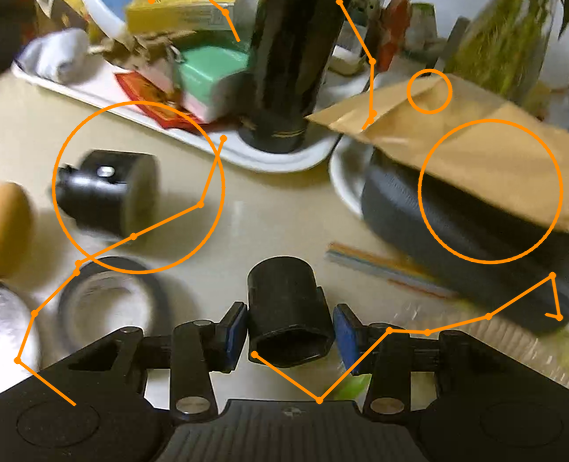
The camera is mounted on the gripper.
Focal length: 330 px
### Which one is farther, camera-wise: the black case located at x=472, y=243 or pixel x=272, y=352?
The more distant is the black case located at x=472, y=243.

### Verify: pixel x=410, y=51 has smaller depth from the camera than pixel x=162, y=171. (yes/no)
no

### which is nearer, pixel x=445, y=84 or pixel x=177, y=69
Going with pixel x=445, y=84.

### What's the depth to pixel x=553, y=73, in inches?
Pixel x=553, y=73 sits about 21.2 in away.

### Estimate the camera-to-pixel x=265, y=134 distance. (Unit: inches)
That's 10.5 in.

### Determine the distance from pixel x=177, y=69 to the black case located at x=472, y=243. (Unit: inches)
Best guess: 10.1 in.

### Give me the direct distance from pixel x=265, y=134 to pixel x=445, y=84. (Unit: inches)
It comes to 5.8 in.

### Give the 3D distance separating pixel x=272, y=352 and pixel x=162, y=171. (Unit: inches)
It's about 7.3 in.

